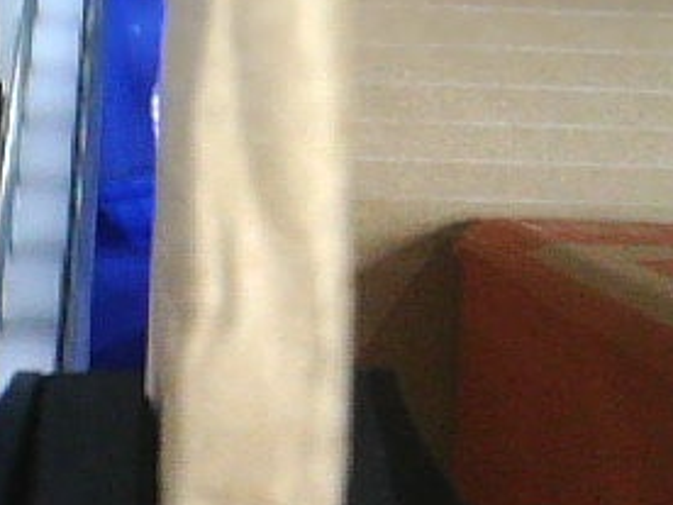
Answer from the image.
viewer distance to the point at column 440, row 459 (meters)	0.29
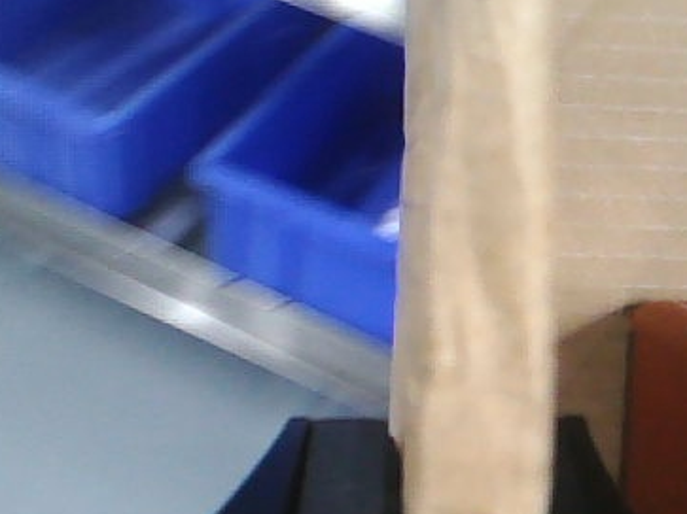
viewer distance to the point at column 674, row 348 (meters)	0.22
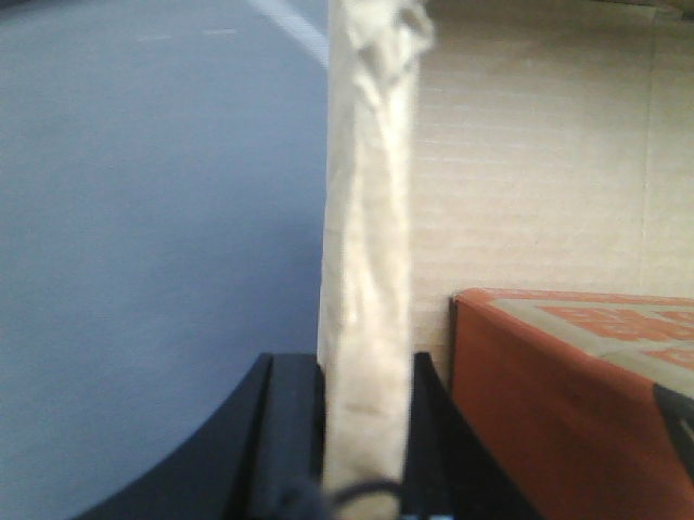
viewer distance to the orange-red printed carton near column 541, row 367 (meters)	0.17
